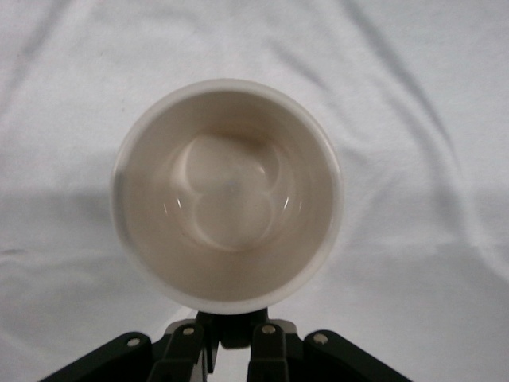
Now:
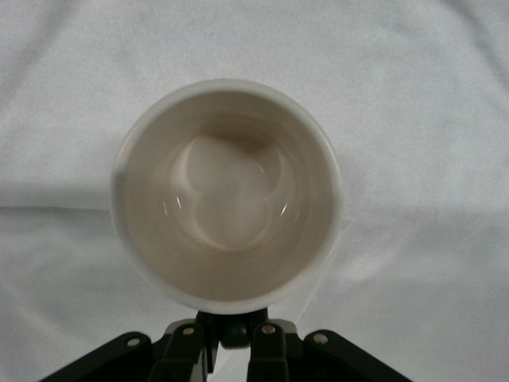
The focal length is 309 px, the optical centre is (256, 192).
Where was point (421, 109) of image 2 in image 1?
hidden
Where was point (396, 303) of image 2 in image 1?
[276, 308]
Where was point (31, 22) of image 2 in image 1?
out of view
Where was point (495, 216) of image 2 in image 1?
[347, 237]
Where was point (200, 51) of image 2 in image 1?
[109, 129]
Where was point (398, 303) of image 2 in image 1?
[278, 308]
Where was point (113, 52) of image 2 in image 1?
[45, 135]
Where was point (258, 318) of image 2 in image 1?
on the gripper
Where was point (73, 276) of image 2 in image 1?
[31, 302]
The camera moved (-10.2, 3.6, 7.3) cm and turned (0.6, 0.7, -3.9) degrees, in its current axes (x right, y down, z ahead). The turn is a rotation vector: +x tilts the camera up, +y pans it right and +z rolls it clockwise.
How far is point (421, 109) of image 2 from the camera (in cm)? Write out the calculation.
Same point in image 1: hidden, so can't triangulate
Estimated depth ≈ 22.9 cm
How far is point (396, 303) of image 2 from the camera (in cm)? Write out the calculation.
Same point in image 1: (276, 308)
Lens distortion: small
Without the rotation = (276, 308) rotated by (-0.6, -0.7, 3.9) degrees = (264, 313)
Disparity in x = 264 − 396 = -132 px
Pixels from centre = 264 − 256 = 8 px
Depth = (focal length × move right − pixels from centre × move ahead) / disparity = (309 × (-10.2) − 8 × 7.3) / (-132) = (-3151.8 − 58.4) / (-132) = -3210.2 / (-132) = 24.3 cm
